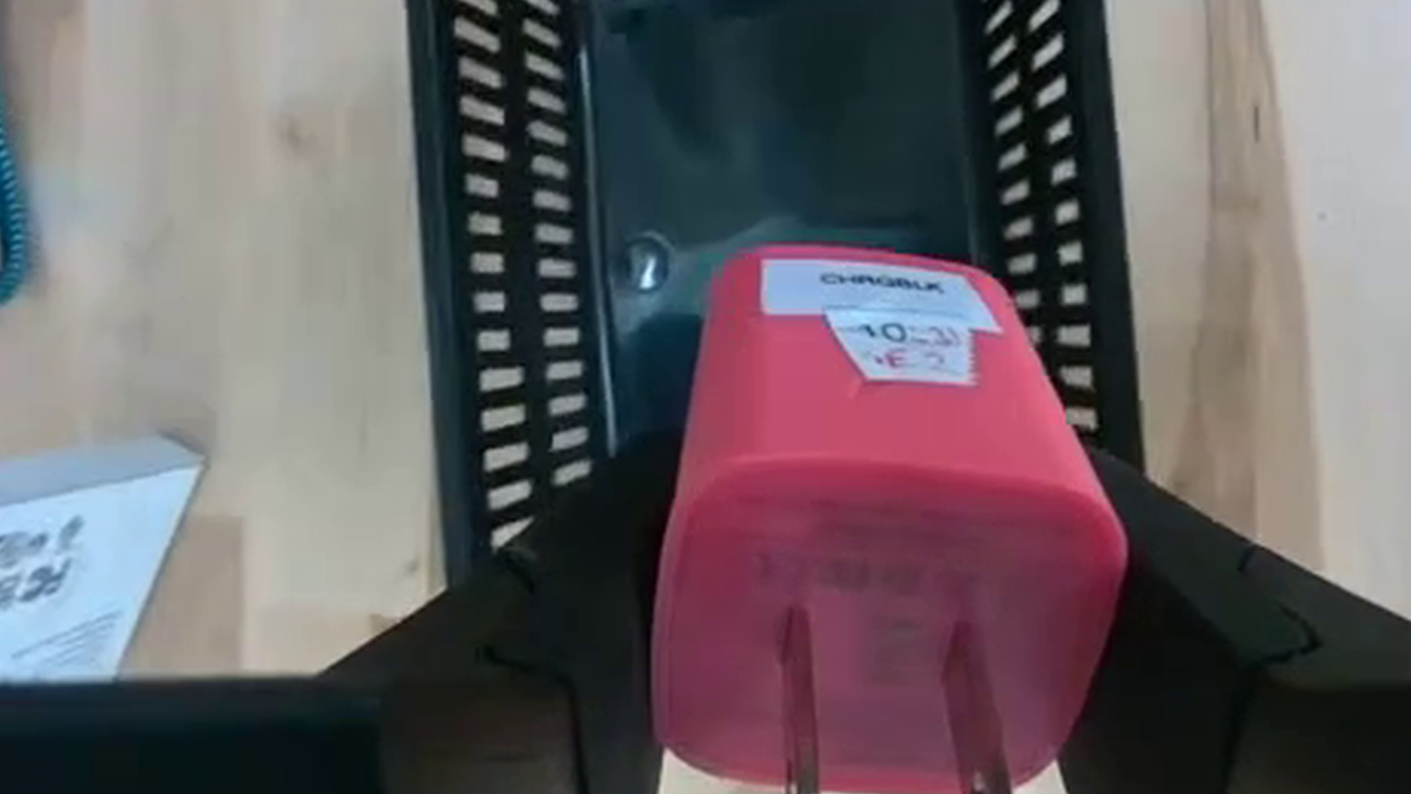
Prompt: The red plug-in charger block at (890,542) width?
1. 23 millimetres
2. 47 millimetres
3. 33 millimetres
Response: 3

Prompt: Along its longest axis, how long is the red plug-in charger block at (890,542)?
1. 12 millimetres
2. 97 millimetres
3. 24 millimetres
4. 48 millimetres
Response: 4

